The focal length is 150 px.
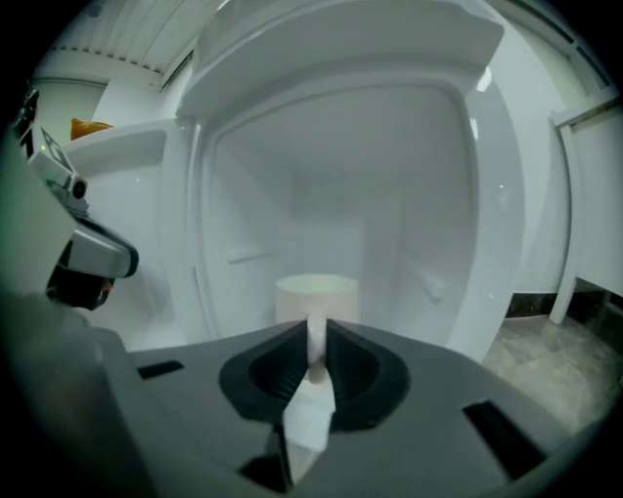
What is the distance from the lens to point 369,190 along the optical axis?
217 mm

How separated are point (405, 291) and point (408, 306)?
0.028 m

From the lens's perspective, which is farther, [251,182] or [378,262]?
[378,262]

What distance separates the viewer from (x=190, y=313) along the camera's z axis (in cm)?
15.3

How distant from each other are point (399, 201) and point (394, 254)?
3.29 inches

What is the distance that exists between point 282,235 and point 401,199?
0.203m

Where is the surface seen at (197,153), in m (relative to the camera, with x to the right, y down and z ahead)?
(-0.133, -0.110, 0.129)

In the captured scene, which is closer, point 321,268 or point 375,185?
point 375,185

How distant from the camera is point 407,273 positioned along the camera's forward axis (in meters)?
0.211

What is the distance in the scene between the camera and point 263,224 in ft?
0.710

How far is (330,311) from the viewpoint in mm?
115

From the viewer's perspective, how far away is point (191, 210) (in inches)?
5.50

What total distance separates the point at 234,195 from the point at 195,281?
117 mm

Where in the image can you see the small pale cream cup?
(315, 292)

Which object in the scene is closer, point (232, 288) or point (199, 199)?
point (199, 199)

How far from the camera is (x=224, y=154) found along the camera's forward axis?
142 millimetres

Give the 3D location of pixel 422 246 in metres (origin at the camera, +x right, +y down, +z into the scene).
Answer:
(0.169, -0.004, 0.192)

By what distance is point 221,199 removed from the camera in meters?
0.156
